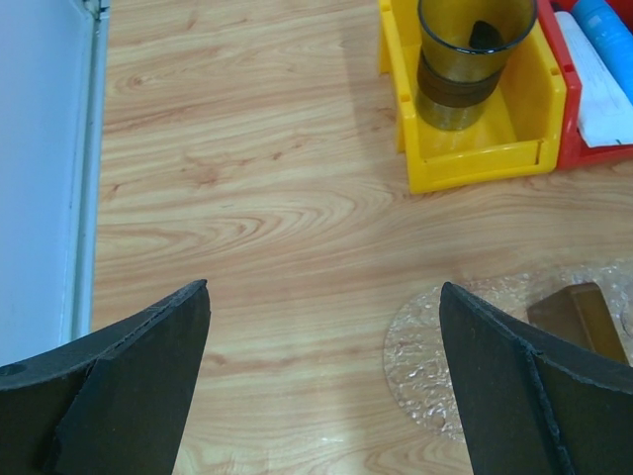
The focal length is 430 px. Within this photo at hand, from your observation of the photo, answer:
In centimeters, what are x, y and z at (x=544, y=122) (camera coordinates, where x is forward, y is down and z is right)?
(32.9, -9.0, 17.9)

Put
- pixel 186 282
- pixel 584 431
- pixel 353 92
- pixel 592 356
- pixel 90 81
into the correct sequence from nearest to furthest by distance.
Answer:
pixel 584 431, pixel 592 356, pixel 186 282, pixel 353 92, pixel 90 81

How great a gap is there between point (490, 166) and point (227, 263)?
23.5 cm

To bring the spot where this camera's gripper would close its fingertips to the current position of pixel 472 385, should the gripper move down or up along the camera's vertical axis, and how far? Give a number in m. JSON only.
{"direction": "down", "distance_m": 0.022}

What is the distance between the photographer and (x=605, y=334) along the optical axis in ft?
0.811

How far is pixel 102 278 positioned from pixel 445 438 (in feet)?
1.045

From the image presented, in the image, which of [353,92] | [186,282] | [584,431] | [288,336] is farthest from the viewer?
[353,92]

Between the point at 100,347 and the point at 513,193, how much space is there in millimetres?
359

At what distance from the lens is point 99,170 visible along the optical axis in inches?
16.68

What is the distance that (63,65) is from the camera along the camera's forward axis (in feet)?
1.601

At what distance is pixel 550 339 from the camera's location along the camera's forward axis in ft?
0.316

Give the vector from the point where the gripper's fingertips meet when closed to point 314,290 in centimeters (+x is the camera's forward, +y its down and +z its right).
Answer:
(21.2, 2.6, -0.4)

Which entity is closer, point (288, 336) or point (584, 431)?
point (584, 431)

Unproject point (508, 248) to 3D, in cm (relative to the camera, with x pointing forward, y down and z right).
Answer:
(35.3, 1.0, 16.1)

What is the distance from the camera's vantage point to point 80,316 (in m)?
0.413

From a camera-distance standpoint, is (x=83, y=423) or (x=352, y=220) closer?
(x=83, y=423)

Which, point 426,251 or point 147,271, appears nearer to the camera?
point 426,251

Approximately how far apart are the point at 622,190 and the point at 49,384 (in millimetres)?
426

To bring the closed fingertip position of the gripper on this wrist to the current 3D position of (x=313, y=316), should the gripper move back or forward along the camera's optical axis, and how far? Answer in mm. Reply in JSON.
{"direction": "forward", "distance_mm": 205}

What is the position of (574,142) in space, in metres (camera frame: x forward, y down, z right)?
(0.327, -0.074, 0.201)

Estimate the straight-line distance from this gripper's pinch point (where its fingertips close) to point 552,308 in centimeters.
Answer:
20.9

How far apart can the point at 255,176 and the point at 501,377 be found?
33.4cm

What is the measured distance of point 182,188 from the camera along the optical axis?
40.7 cm

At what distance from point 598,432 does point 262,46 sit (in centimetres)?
46.3

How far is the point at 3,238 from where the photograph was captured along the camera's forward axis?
14.55 inches

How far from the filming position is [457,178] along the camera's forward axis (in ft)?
1.134

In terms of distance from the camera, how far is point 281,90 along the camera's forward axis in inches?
16.95
